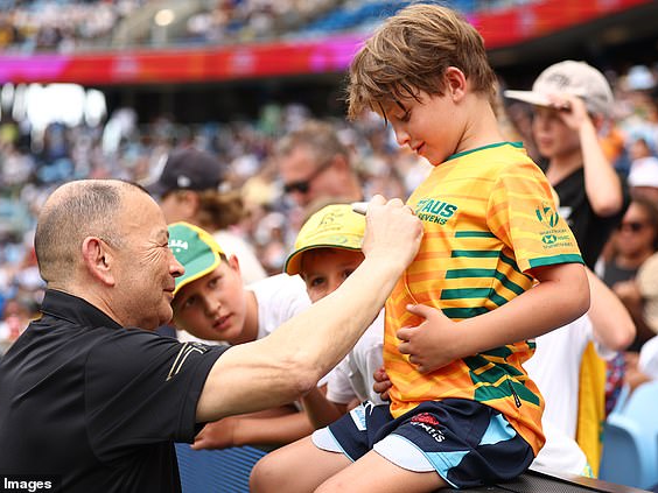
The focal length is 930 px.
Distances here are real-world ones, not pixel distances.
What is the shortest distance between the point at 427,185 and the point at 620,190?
1.16 metres

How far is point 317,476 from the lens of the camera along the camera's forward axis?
6.98 ft

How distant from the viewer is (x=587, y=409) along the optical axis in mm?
2943

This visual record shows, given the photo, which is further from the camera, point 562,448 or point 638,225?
point 638,225

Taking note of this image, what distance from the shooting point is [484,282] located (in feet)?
6.68

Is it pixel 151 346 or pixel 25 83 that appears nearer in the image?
pixel 151 346

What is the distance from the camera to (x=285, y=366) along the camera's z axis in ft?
6.30

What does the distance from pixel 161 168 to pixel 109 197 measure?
247 centimetres

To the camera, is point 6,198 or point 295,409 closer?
point 295,409

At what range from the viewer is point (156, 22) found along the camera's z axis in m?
30.1

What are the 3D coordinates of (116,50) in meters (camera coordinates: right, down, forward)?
(-6.70, -6.17, 29.27)

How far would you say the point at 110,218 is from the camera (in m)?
2.17

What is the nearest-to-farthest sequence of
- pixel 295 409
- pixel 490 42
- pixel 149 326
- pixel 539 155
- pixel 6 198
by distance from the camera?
pixel 149 326 < pixel 295 409 < pixel 539 155 < pixel 490 42 < pixel 6 198

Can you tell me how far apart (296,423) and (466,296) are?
0.85 metres

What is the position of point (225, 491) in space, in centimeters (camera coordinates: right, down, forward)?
(-32, 77, 292)

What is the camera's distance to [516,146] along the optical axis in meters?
2.19

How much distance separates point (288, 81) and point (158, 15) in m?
4.75

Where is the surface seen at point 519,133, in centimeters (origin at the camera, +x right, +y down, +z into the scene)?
(89, -53, 439)

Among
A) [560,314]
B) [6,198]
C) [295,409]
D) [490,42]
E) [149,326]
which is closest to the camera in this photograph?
[560,314]

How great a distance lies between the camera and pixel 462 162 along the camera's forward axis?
84.8 inches

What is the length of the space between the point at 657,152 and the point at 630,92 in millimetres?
4188

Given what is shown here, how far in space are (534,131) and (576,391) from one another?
3.61ft

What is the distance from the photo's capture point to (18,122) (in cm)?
3251
